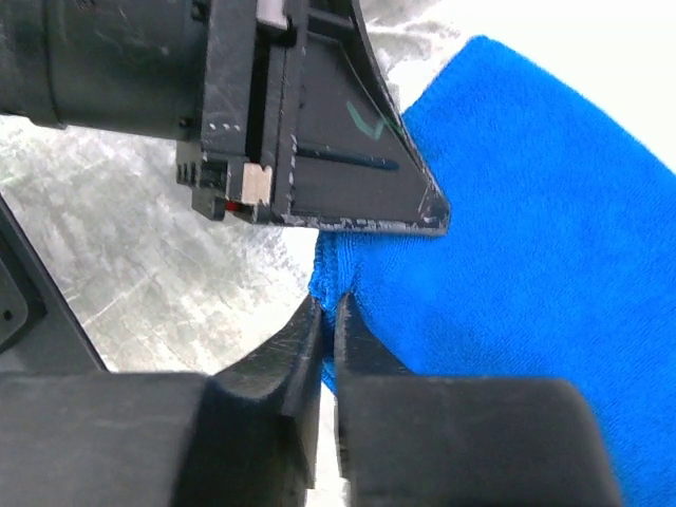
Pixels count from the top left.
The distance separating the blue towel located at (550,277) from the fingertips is 3.4 in.
